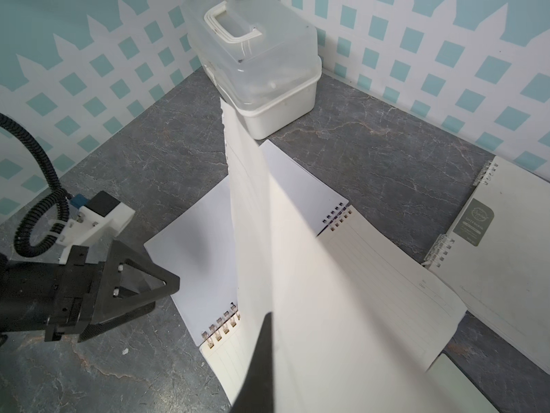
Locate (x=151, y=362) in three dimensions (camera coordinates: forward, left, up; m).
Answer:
(0.300, 0.156, -0.183)

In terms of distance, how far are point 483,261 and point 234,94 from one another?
406 millimetres

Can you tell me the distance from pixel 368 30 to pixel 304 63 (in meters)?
0.16

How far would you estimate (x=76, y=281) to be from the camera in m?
0.21

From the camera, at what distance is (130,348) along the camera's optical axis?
309mm

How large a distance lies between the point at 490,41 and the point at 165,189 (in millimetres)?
527

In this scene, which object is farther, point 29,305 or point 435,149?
point 435,149

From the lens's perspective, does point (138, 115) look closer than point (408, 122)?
No

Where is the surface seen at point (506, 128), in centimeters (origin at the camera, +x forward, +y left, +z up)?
(35.6, -36.7, 11.5)

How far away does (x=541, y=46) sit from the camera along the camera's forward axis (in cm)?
27.5

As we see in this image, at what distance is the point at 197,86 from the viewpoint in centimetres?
51.5

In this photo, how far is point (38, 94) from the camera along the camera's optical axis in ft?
1.30

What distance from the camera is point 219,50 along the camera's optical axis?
13.64 inches

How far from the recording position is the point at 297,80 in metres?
0.36

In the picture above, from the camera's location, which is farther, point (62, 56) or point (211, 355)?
point (62, 56)

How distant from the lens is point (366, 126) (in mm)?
414

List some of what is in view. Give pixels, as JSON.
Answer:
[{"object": "pages", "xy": [311, 286]}]

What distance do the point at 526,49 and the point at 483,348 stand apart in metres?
0.35
